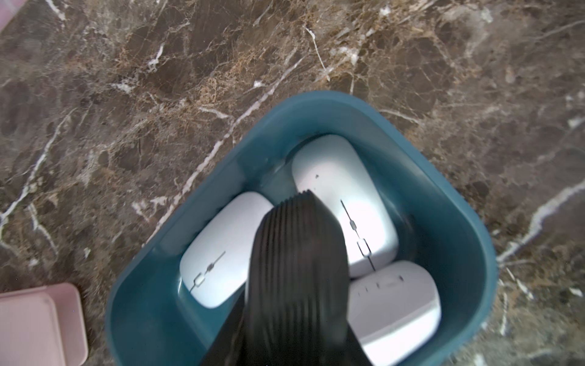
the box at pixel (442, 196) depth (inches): 4
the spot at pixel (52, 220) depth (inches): 10
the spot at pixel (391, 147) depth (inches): 5
